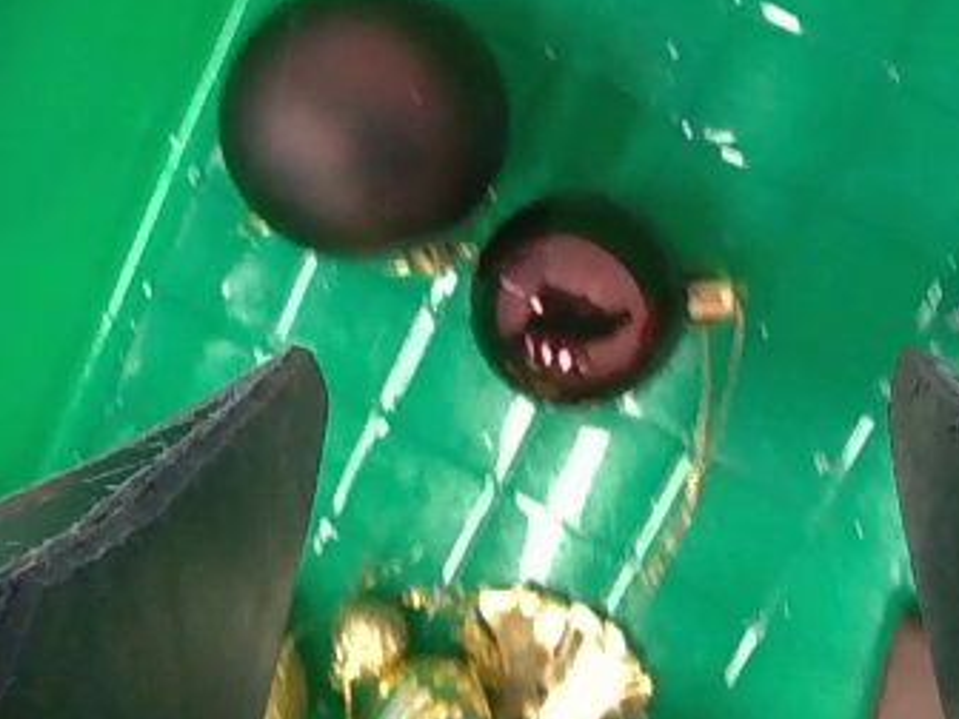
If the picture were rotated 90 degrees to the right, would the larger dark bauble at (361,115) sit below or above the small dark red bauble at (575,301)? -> Above
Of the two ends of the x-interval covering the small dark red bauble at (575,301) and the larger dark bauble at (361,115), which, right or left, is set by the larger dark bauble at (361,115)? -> Left
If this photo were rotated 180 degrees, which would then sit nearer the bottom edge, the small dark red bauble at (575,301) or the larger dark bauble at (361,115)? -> The larger dark bauble
